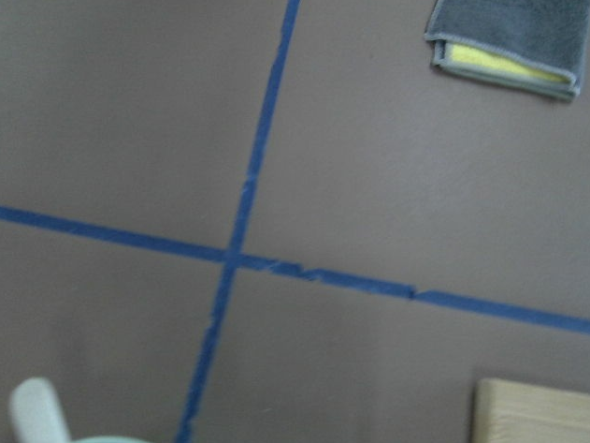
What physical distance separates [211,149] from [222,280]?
10.0cm

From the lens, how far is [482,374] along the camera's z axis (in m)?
0.28

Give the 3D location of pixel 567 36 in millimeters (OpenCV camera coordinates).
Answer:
(226, -153, 355)

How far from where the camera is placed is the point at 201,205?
31.0 cm

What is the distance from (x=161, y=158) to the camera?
1.053 ft

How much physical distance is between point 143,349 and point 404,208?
203 millimetres

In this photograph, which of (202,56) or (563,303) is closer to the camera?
(563,303)

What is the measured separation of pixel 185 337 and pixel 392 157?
19.6 centimetres

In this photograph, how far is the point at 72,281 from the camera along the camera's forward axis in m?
0.29

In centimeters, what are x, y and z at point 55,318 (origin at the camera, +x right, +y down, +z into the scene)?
(-15.6, 6.3, 28.2)

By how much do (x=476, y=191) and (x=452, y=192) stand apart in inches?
0.73

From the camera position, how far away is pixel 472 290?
0.979 ft

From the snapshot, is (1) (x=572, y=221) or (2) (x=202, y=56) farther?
(2) (x=202, y=56)

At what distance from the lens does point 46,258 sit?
294mm

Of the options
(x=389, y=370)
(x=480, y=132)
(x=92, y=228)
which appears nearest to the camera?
(x=389, y=370)

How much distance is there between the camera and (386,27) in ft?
1.21

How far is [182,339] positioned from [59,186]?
14.3 cm

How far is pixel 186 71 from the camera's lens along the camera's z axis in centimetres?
34.6

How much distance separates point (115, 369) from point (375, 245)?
18.9cm

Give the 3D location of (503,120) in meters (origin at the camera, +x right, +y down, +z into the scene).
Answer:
(0.166, -0.080, 0.343)

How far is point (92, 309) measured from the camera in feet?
0.94

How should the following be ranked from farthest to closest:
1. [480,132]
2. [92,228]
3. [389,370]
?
[480,132]
[92,228]
[389,370]

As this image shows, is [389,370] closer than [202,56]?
Yes
